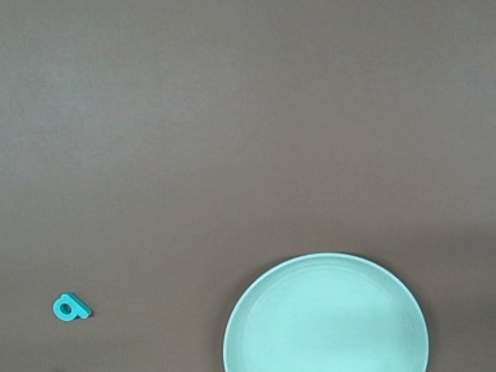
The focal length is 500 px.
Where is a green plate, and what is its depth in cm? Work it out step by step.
Position in the image: (325, 347)
Edge pixels: (223, 349), (427, 349)
Span in the image = 427 - 223 = 204 px
Actual span: about 19.8 cm
Distance = focal length * actual span / span in the image = 500 * 19.8 / 204 = 48.5 cm
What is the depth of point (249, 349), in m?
0.489
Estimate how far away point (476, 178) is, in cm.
46.7
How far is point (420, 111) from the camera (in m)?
0.454
